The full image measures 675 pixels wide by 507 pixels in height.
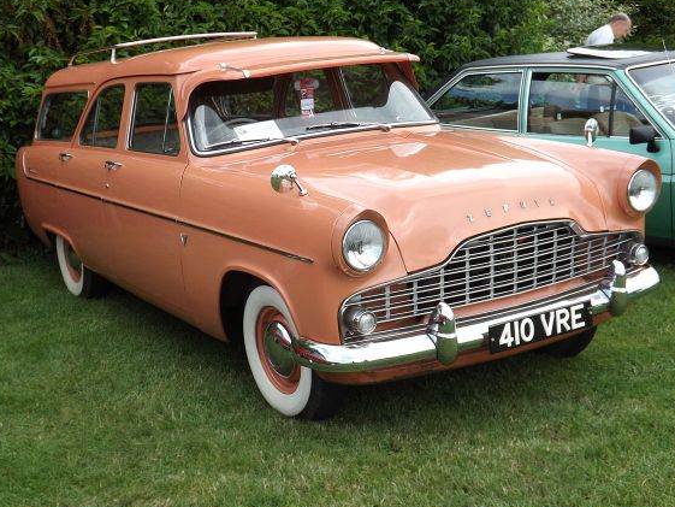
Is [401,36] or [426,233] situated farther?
[401,36]

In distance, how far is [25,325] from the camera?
5.42 metres

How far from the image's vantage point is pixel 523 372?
14.0 feet

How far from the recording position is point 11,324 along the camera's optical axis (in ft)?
18.0

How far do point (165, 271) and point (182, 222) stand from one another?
14.2 inches

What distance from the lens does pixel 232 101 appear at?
444 cm

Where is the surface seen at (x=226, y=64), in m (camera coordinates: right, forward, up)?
(-0.57, 4.50, 0.96)

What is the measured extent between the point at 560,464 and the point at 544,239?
927 millimetres

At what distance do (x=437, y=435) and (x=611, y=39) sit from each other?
5.79 metres

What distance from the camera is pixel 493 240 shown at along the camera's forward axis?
11.5 ft

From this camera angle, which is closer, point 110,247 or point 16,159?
point 110,247

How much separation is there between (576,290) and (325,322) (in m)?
1.15

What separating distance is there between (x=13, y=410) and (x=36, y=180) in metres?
2.36

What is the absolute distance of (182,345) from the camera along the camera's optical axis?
4.98 meters

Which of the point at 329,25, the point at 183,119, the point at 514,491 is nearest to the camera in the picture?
the point at 514,491

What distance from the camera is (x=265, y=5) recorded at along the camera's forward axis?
740 cm

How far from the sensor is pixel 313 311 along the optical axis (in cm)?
334

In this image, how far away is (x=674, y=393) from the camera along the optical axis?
3.87m

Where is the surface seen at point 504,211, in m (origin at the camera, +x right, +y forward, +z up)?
(0.67, 3.52, 0.17)

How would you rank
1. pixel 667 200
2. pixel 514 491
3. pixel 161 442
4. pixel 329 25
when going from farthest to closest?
1. pixel 329 25
2. pixel 667 200
3. pixel 161 442
4. pixel 514 491

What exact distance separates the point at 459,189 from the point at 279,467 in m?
1.31

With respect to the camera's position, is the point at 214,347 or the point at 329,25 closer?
the point at 214,347

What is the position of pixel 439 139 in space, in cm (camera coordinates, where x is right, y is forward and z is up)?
(52, 448, 58)
